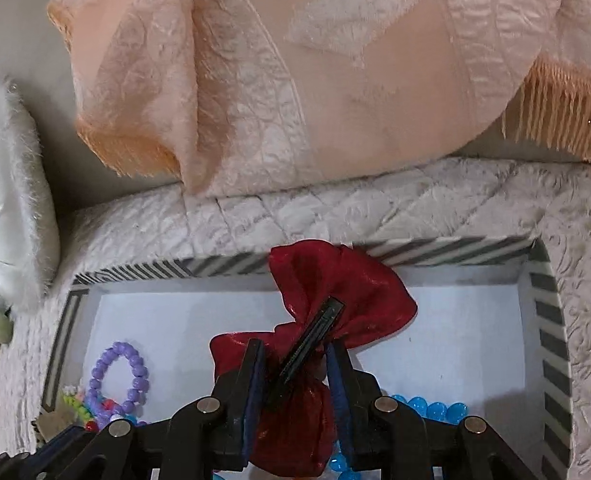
Question: What is the depth value of the spot at pixel (472, 103)? Round it. Answer in a sentence.
Answer: The spot at pixel (472, 103) sits about 12 centimeters away.

Question: Where along the depth axis is the spot at pixel (415, 274), counting from the camera? Round it. Tell me briefly.
Answer: Around 13 centimeters.

Question: please estimate depth for the red bow hair clip at pixel (336, 303)
Round it. Tell me briefly.
Answer: Roughly 11 centimeters.

Question: Next: depth of the spot at pixel (289, 107) minus depth of the spot at pixel (426, 312). Round it. Tell me briefly.
Answer: About 4 centimeters further away.

